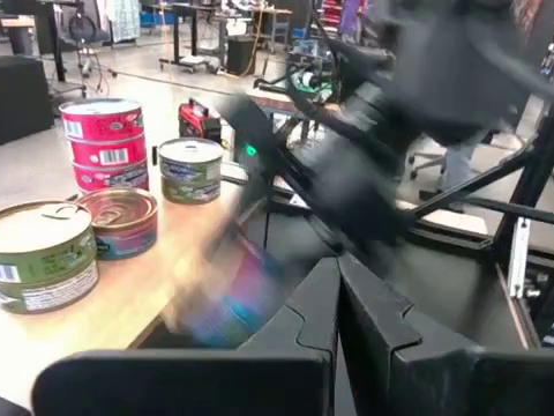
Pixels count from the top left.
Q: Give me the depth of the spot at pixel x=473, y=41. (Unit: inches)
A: I'd estimate 7.0 inches.
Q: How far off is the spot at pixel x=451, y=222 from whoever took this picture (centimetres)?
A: It's about 82.6 centimetres away.
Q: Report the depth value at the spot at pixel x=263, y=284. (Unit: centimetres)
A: Estimated at 27.1 centimetres.
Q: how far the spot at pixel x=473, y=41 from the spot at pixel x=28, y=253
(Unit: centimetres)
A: About 33.6 centimetres apart.
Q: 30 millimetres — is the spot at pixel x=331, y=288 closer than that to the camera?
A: nope
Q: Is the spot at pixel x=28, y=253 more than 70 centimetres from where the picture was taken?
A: nope
